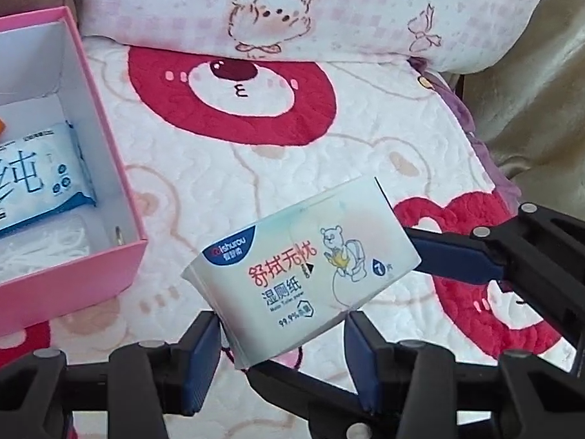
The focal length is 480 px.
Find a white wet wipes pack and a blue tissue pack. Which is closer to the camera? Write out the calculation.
White wet wipes pack: pixel (284, 279), depth ≈ 16.0 cm
Blue tissue pack: pixel (33, 177), depth ≈ 34.9 cm
Depths: 16.0 < 34.9
Closer: white wet wipes pack
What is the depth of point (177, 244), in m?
0.392
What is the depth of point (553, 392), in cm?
7.8
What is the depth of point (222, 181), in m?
0.435
